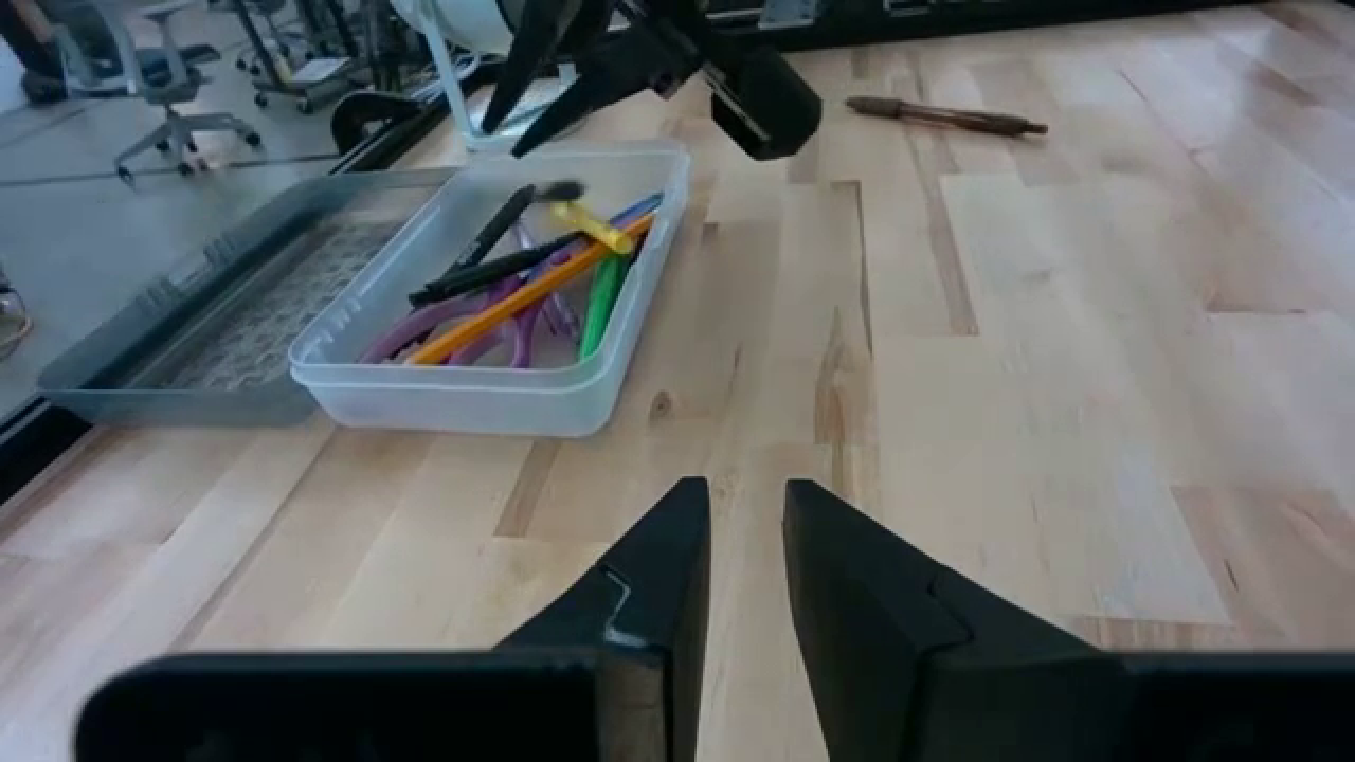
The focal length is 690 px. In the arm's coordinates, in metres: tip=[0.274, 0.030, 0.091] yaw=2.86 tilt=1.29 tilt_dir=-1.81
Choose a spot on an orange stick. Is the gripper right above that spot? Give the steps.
Orange stick: at (557, 276)
Going straight down, the gripper lands: below the image
Error right in the image ~ -0.078 m
Error up in the image ~ 0.209 m
Image right, in the arm's axes = (cos(yaw), sin(yaw)) = (cos(2.86), sin(2.86)) = (-0.961, 0.278)
Image up, in the arm's axes = (-sin(yaw), cos(yaw)) = (-0.278, -0.961)
Move = error right * image right + error up * image up = -0.078 * (-0.961, 0.278) + 0.209 * (-0.278, -0.961) = (0.017, -0.223) m
New position = tip + move = (0.274, 0.030) + (0.017, -0.223) = (0.291, -0.193) m
Length of the move = sqrt(0.017**2 + (-0.223)**2) = 0.224 m
Lined up (within 0.02 m)? 0.224 >= 0.02, so no
